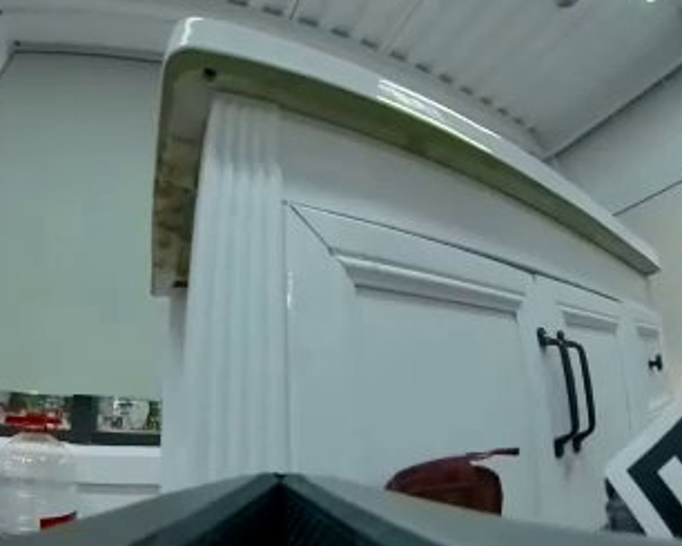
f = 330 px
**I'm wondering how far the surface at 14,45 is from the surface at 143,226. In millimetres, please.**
1711 millimetres

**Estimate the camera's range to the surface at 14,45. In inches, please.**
52.6 inches

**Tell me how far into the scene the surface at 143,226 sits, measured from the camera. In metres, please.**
1.399 metres

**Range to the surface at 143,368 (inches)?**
46.9 inches

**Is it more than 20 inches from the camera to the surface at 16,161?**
Yep

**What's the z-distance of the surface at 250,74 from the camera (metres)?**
0.223 metres

